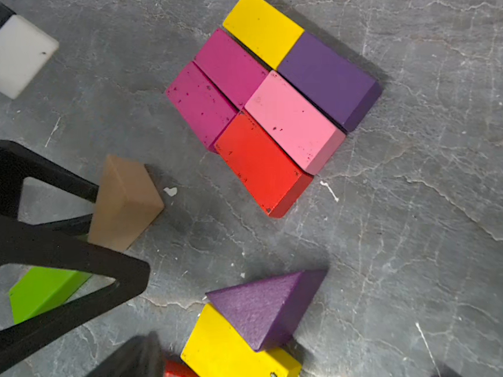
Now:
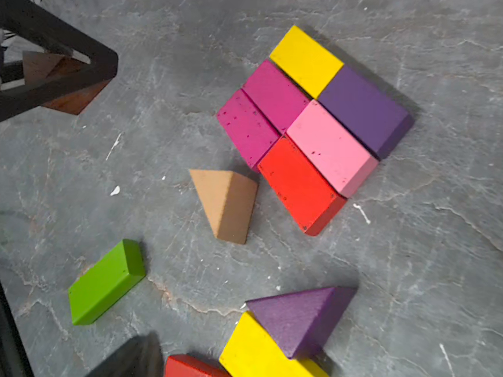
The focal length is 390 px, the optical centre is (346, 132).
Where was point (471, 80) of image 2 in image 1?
[441, 44]
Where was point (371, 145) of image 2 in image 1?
[337, 117]
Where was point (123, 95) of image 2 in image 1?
[60, 74]
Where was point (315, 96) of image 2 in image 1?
[274, 67]
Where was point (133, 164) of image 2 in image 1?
[76, 150]
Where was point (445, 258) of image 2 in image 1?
[418, 233]
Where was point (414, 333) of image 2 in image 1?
[388, 313]
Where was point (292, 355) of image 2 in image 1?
[260, 347]
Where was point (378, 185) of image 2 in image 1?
[346, 159]
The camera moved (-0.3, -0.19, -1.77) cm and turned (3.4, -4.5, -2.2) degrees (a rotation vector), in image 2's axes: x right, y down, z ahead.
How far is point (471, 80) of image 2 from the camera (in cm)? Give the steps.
Match in image 1: (441, 44)
Lens distortion: small, but non-square pixels can throw off triangulation
Depth by eye: about 23.6 cm
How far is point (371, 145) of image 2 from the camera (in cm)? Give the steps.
Match in image 1: (337, 117)
Lens distortion: small
Corrected for the turn = (337, 117) rotated by (-3.4, 4.5, 2.2) degrees = (368, 140)
Shift in y = 140 - 145 = -5 px, too small to triangulate
Depth by eye: about 23.3 cm
